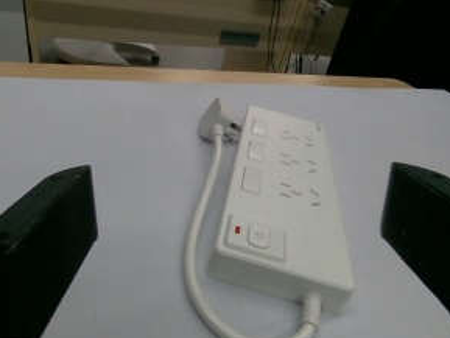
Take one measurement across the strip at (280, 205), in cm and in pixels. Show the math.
Real size ~ 8.4 cm
Opposite edges: (228, 192), (341, 221)
Apparent size = sqrt((341 - 228)**2 + (221 - 192)**2) = 117 px
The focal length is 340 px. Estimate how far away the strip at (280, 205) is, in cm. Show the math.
Depth = focal length * real size / apparent size = 340 * 8.4 / 117 = 24.4 cm
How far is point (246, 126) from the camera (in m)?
0.330
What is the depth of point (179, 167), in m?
0.298
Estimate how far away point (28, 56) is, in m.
1.323
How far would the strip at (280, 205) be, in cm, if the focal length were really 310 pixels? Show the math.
Depth = focal length * real size / apparent size = 310 * 8.4 / 117 = 22.3 cm
